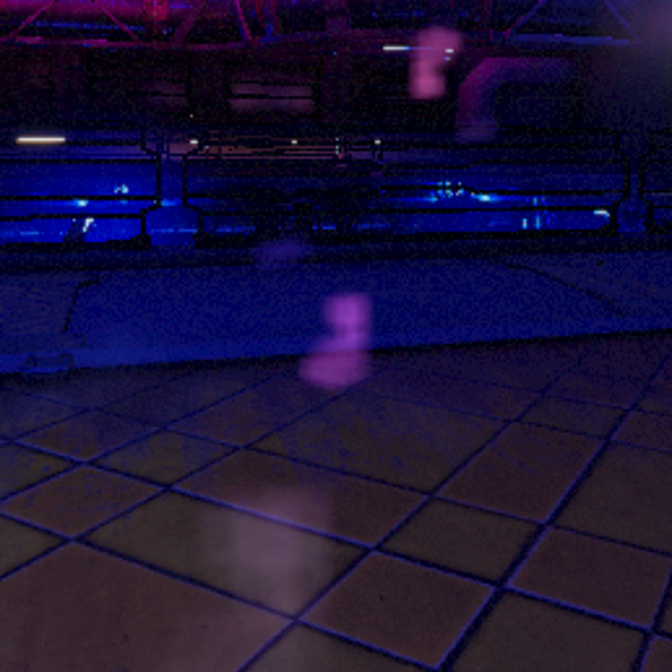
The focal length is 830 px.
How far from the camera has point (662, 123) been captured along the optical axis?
22118 millimetres

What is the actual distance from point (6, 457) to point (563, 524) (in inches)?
87.3

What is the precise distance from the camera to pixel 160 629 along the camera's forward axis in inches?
98.7

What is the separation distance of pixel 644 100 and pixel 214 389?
21.9m

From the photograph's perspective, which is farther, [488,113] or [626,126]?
[488,113]

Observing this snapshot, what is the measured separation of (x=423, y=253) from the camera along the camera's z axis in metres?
8.86

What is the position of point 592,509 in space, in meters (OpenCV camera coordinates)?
(0.94, 0.60, 3.13)

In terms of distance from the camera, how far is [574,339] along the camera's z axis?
532 cm

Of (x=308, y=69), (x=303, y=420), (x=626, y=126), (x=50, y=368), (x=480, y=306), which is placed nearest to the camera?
(x=303, y=420)

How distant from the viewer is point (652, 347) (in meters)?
5.15

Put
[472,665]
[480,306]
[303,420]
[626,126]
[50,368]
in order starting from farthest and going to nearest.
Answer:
[626,126] > [480,306] > [50,368] > [303,420] > [472,665]

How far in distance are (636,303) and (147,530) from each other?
15.9 feet

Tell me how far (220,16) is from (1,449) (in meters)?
26.0

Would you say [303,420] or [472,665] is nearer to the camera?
[472,665]

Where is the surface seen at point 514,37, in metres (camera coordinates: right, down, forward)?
(4.82, -8.04, 21.09)

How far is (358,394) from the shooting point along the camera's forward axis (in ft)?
14.2

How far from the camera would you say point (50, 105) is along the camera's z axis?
30528 mm

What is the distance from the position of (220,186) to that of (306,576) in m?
17.9

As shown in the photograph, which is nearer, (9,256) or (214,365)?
(214,365)

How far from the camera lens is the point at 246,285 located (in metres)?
7.47

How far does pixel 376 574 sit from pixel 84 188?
18.0 m

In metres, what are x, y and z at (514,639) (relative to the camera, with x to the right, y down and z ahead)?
(0.50, 0.80, 2.43)

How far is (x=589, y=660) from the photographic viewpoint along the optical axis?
2334 mm
